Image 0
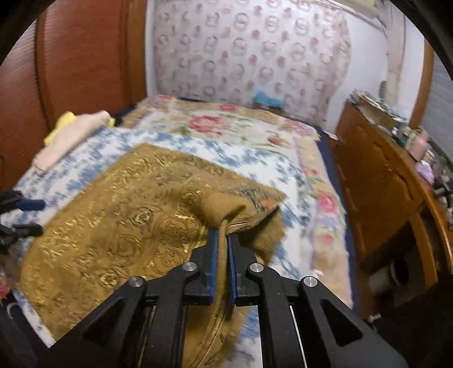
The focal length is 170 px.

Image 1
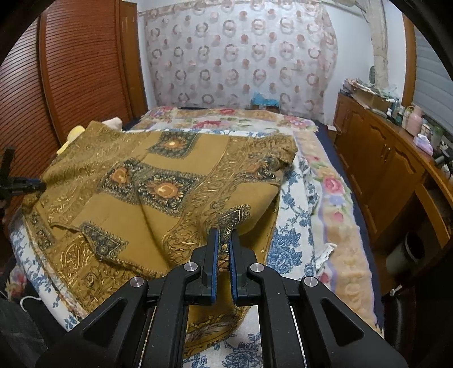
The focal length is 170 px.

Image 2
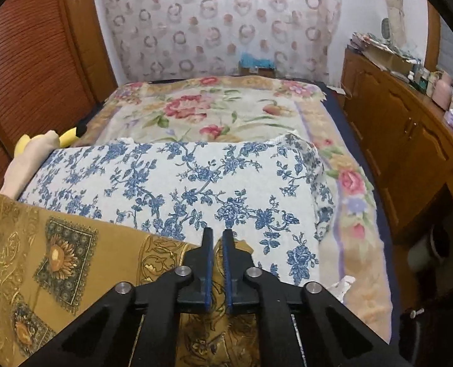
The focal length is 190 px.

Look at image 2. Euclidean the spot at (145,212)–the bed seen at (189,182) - 0.062 meters
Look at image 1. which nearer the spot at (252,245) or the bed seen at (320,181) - the spot at (252,245)
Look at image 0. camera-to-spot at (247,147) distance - 0.351 meters
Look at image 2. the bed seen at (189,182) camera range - 0.224 meters
